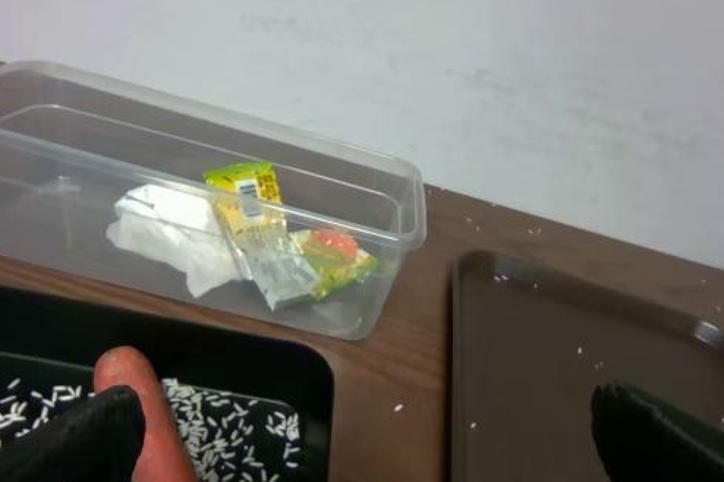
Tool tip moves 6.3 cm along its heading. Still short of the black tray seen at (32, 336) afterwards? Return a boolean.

True

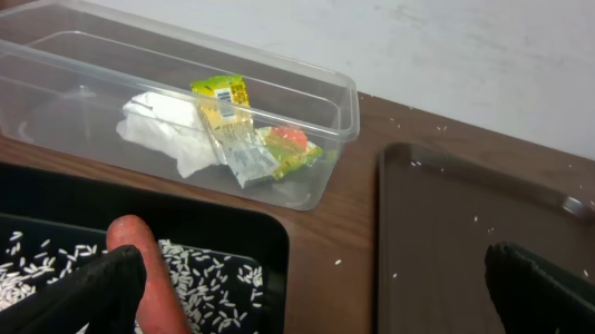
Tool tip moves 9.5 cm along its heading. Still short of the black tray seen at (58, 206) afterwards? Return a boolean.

True

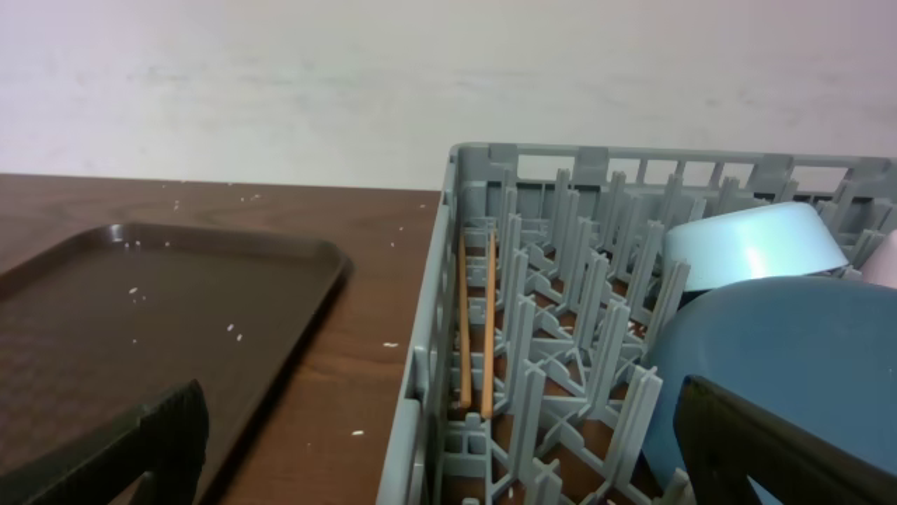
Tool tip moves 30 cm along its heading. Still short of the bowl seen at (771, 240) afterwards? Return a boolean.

False

